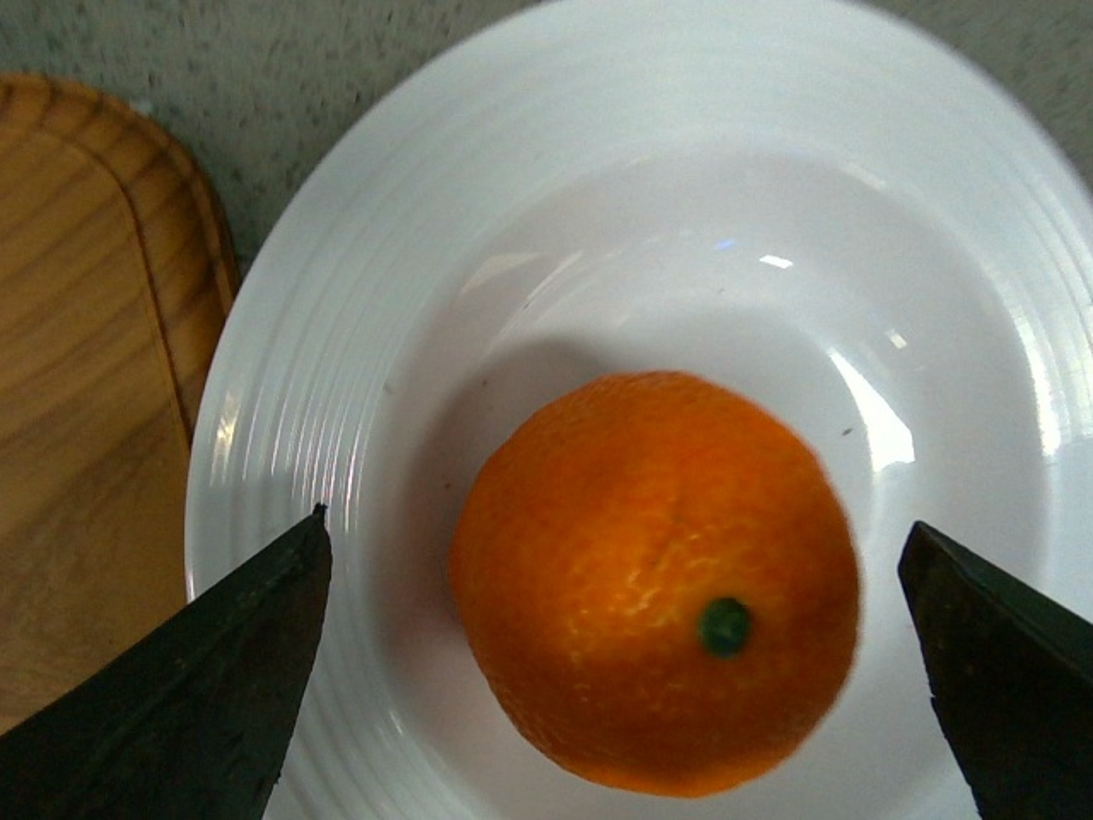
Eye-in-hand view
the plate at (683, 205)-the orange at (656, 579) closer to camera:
the orange
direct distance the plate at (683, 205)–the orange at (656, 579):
0.090 m
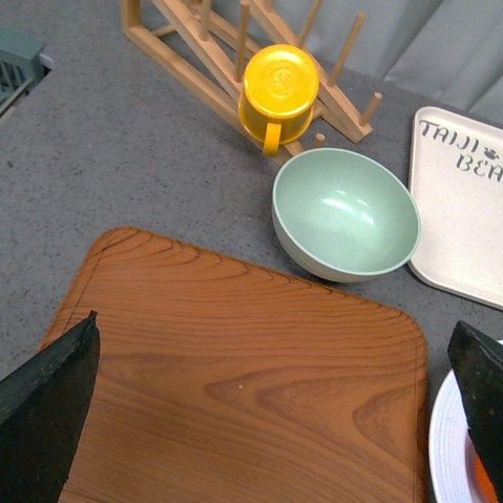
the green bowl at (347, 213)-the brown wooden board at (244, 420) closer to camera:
the brown wooden board
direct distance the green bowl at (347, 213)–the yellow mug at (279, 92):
0.137 m
